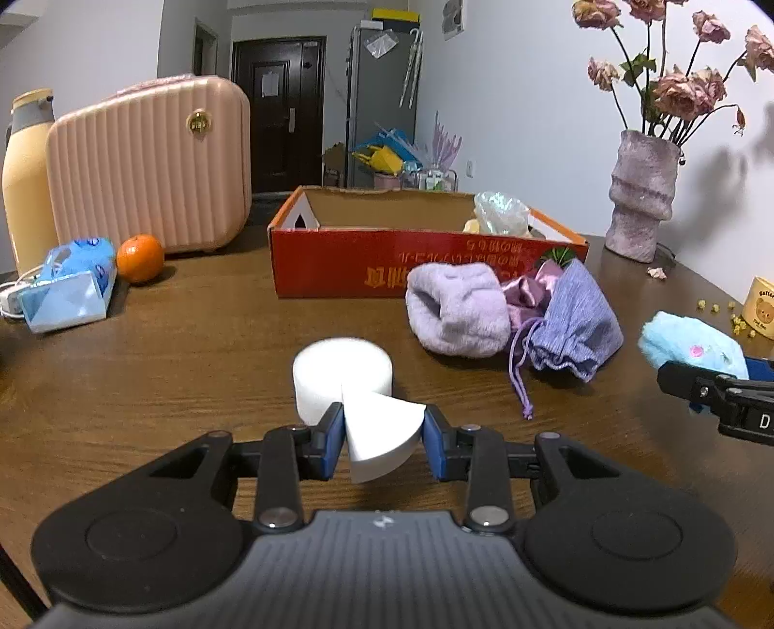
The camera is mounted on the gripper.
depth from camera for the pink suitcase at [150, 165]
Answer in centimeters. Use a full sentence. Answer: The pink suitcase at [150, 165] has a depth from the camera of 34.9 cm.
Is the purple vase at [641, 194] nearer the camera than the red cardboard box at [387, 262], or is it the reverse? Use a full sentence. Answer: For the purple vase at [641, 194] versus the red cardboard box at [387, 262], closer to the camera is the red cardboard box.
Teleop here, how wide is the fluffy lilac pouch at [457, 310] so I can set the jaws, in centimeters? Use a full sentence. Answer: The real-world width of the fluffy lilac pouch at [457, 310] is close to 9.0 cm.
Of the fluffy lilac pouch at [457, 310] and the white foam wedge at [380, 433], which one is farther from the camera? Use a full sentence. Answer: Of the white foam wedge at [380, 433] and the fluffy lilac pouch at [457, 310], the more remote from the camera is the fluffy lilac pouch.
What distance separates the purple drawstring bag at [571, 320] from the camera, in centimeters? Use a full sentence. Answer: The z-distance from the camera to the purple drawstring bag at [571, 320] is 24.4 cm.
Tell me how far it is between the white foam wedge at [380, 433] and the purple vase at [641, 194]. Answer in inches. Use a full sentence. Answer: The real-world distance between the white foam wedge at [380, 433] and the purple vase at [641, 194] is approximately 24.9 in.
